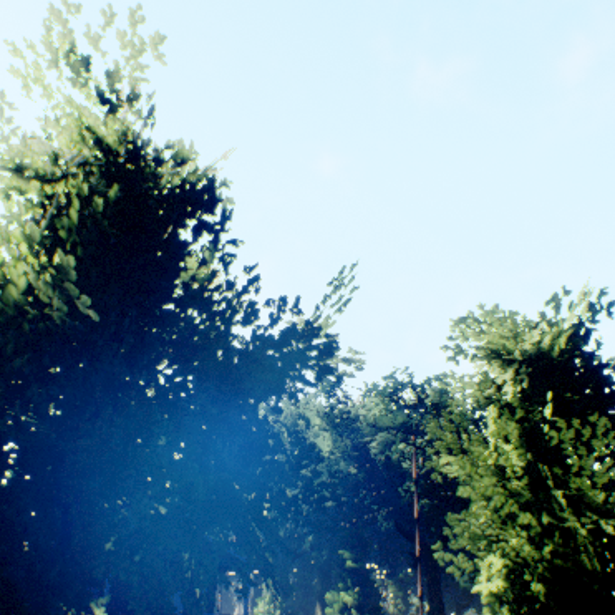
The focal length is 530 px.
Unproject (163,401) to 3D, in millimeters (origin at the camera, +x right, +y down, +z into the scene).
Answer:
(-1086, 722, 3835)

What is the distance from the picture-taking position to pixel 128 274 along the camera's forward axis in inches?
181

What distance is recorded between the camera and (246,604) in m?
26.2

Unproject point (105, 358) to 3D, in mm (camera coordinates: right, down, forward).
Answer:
(-1674, 442, 4243)

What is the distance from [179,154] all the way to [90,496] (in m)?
3.03

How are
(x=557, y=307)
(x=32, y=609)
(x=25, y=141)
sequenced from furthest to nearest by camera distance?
(x=557, y=307) → (x=25, y=141) → (x=32, y=609)

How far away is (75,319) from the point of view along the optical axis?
3810 millimetres

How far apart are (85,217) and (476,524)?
19.4ft

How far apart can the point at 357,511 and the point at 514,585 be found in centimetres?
6918

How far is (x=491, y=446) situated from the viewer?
7242mm

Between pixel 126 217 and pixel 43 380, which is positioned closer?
pixel 43 380

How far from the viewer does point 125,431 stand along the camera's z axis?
11.5ft

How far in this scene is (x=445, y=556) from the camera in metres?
7.03

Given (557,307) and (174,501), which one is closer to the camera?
(174,501)

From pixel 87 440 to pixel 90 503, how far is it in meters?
0.78

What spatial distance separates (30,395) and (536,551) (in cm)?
610

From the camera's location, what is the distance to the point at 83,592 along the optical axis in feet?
11.8

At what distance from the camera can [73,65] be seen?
14.3 feet

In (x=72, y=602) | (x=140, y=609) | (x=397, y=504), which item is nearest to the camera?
(x=72, y=602)

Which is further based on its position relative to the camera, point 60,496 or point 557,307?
point 557,307

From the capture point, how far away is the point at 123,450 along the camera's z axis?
346 cm

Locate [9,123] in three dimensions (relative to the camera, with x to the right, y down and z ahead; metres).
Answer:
(-2.31, -1.37, 4.21)

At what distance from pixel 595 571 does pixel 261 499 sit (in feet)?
13.5
